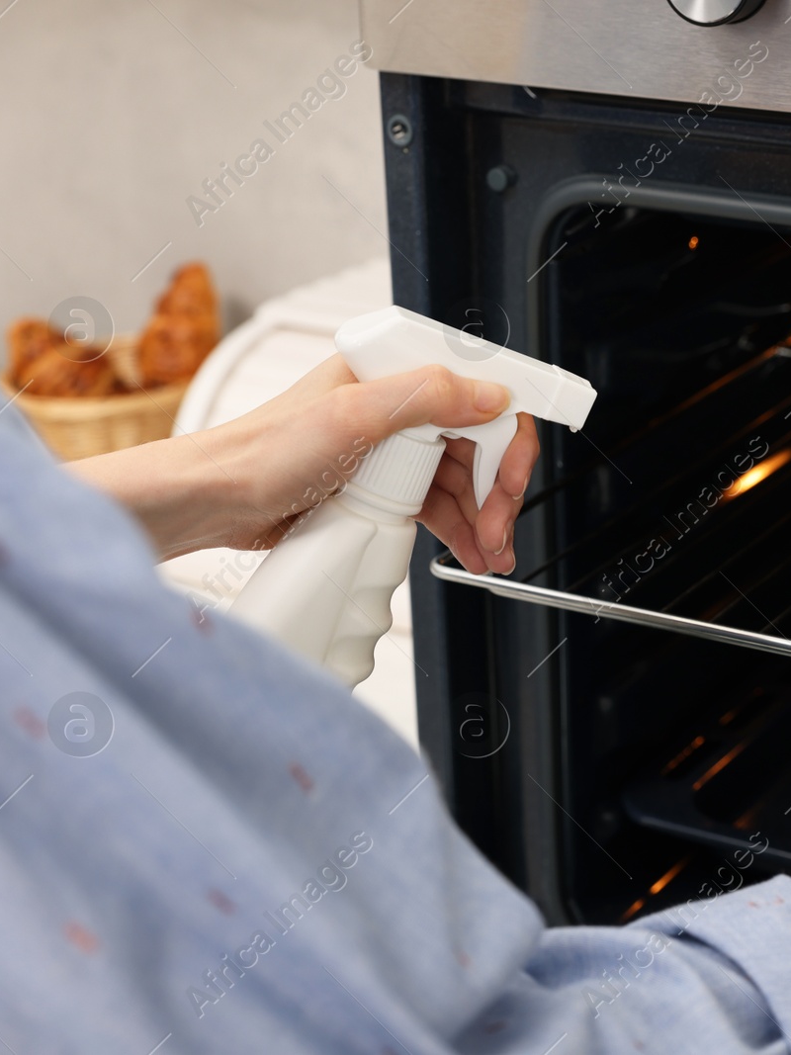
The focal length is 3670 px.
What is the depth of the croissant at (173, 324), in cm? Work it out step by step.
Opposite edges: (204, 263), (145, 387)
Physical size: about 8.7 cm
Size in pixels = sqrt((204 - 145)^2 + (387 - 263)^2) = 137 px
Distance from the camera = focal length * physical size / size in pixels = 3670 * 8.7 / 137 = 233.1 cm
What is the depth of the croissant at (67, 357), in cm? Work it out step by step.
Opposite edges: (4, 377), (116, 377)
Physical size: about 7.1 cm
Size in pixels = 116 - 4 = 112 px
Distance from the camera = focal length * physical size / size in pixels = 3670 * 7.1 / 112 = 232.7 cm
